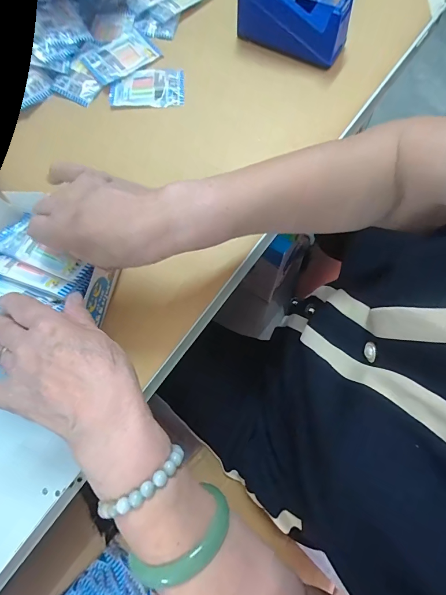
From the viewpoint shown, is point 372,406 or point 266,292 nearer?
point 372,406

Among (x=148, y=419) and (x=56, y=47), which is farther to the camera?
(x=56, y=47)

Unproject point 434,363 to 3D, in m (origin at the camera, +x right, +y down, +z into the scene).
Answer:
(0.137, 0.043, 0.213)

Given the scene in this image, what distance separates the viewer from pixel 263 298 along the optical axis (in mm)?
1063

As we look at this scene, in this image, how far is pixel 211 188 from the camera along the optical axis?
0.906 ft

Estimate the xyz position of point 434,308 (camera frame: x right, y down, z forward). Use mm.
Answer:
(141, 8, 220)

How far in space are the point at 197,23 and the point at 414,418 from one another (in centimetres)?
59.3

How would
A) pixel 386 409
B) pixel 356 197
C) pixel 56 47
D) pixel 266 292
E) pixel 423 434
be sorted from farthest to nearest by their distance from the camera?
pixel 266 292 → pixel 56 47 → pixel 356 197 → pixel 386 409 → pixel 423 434

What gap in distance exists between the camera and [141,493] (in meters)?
0.208

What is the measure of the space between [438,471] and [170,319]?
27.6 centimetres

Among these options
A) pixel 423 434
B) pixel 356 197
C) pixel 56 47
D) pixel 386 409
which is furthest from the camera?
pixel 56 47

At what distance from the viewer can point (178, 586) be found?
21.3 cm

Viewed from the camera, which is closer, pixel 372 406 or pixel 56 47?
pixel 372 406

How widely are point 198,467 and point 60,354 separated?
1.106ft

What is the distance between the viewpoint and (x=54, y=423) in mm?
226

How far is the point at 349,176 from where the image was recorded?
0.278 metres

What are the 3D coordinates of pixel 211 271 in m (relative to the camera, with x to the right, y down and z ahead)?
(-0.014, -0.031, 0.386)

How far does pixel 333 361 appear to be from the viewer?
0.308m

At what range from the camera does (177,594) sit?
21.3 cm

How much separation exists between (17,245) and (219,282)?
211 millimetres

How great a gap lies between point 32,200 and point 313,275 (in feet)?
2.374

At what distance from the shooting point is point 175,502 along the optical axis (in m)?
0.216

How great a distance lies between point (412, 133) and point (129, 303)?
0.314 metres
